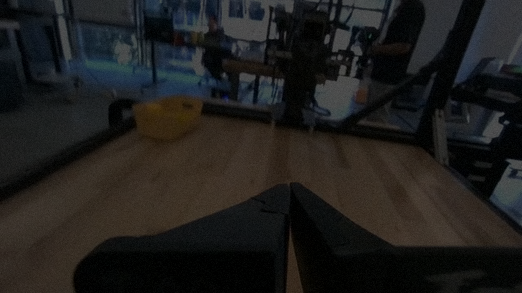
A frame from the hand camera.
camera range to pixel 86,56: 4.52 m
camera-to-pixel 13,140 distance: 2.25 m
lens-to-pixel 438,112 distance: 0.68 m
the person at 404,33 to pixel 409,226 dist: 2.24 m
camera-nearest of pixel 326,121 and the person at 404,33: pixel 326,121
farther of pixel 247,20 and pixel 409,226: pixel 247,20
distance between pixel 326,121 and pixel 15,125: 3.16 m
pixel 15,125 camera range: 2.55 m
